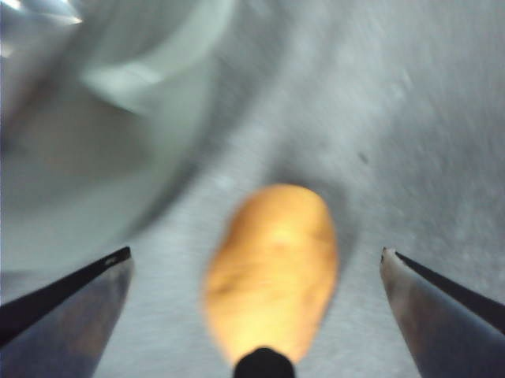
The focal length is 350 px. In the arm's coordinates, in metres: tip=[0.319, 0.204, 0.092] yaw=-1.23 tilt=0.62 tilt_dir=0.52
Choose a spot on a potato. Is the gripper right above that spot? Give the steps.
Potato: pixel (271, 279)
Spot straight below the gripper: (266, 259)
Error right in the picture ≈ 0.002 m
Error up in the picture ≈ -0.009 m
Picture right, in the arm's axes = (cos(yaw), sin(yaw)) = (cos(-1.23), sin(-1.23)) = (0.334, -0.942)
Picture up, in the arm's axes = (-sin(yaw), cos(yaw)) = (0.942, 0.334)
Move = error right × picture right + error up × picture up = 0.002 × (0.334, -0.942) + (-0.009) × (0.942, 0.334) = (-0.008, -0.005) m
Goal = tip + move = (0.319, 0.204) + (-0.008, -0.005) = (0.311, 0.199) m
Distance to move = √((-0.008)² + (-0.005)²) = 0.009 m
Lined up (within 0.02 m)? 0.009 < 0.02, so yes
